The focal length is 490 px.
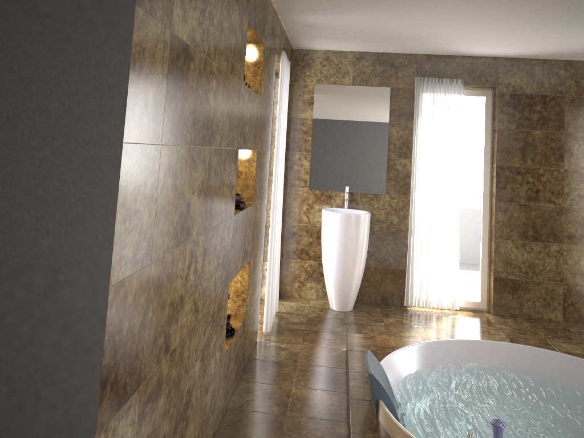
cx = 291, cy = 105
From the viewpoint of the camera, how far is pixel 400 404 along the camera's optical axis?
2722 mm

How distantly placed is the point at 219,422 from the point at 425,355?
144cm

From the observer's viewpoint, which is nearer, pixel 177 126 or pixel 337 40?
pixel 177 126

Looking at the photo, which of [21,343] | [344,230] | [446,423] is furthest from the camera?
[344,230]

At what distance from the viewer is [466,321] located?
4.47 m

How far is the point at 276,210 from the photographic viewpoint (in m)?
4.05

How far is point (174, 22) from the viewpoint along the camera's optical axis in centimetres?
158

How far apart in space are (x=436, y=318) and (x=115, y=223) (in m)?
4.05

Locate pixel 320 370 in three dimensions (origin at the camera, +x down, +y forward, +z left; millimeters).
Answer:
(1758, 3272, -191)

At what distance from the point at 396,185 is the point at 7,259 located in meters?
4.07

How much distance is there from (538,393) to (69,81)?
10.5 feet

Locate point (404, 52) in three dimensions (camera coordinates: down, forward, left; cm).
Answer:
(-54, 497, -114)

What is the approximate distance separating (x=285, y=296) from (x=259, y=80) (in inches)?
103

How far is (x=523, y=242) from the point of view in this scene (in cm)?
473

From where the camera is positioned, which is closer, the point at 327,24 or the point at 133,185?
the point at 133,185

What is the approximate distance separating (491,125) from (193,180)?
3.93 metres

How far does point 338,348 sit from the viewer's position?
3667 mm

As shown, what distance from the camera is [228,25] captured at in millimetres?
2306

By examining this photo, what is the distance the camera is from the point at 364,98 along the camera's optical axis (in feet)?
16.4

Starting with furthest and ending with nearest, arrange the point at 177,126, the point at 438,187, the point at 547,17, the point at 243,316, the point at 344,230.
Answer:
the point at 438,187 → the point at 344,230 → the point at 547,17 → the point at 243,316 → the point at 177,126

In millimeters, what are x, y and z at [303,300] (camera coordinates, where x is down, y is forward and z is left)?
(1894, 4782, -113)

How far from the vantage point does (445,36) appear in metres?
4.23

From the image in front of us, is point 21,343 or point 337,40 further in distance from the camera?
point 337,40
